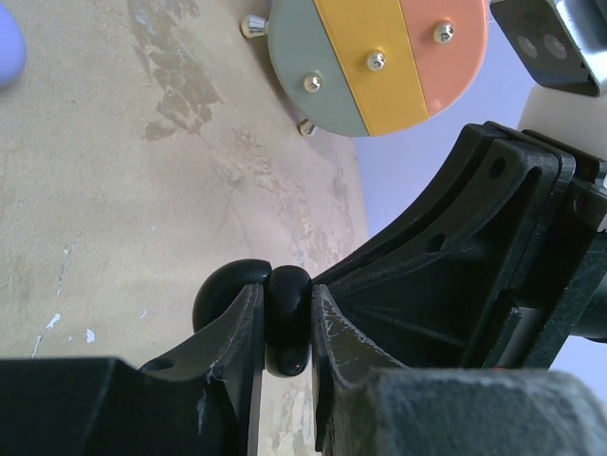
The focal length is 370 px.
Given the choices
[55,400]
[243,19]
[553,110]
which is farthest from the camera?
[243,19]

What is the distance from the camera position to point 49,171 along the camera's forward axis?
0.646ft

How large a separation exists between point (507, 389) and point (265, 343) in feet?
0.205

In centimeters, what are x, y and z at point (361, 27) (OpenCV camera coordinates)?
(5.7, -21.7, 39.0)

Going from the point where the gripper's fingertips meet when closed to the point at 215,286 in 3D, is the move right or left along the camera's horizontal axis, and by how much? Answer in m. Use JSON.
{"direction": "left", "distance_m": 0.031}

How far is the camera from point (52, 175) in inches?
7.80

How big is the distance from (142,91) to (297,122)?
0.943 ft

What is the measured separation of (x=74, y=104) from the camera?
0.217 m

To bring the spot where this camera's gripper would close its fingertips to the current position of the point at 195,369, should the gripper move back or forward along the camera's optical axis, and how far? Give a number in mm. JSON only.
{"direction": "back", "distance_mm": 80}

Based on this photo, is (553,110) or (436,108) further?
(436,108)

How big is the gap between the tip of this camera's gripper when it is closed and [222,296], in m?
0.029

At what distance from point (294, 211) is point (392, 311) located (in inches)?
12.86

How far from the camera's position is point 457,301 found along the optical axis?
0.484 ft

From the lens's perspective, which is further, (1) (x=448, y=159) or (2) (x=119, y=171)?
(2) (x=119, y=171)

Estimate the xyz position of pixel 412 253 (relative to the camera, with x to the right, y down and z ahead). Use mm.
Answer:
(40, 8, 142)

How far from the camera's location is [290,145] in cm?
49.6

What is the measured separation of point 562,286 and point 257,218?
29.9 centimetres

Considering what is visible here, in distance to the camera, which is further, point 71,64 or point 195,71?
point 195,71

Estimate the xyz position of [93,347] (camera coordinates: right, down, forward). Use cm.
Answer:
(-11.9, 6.4, 20.2)

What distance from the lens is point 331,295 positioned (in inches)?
5.48

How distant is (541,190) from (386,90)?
36.8cm

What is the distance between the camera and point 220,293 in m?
0.155

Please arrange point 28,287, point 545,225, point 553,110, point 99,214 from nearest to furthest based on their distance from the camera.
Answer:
point 545,225, point 553,110, point 28,287, point 99,214

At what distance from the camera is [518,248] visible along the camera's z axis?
0.125m

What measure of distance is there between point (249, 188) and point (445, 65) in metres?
0.262

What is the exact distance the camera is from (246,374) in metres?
0.064

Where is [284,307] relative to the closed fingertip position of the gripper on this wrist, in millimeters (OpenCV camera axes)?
(0, 0, -26)
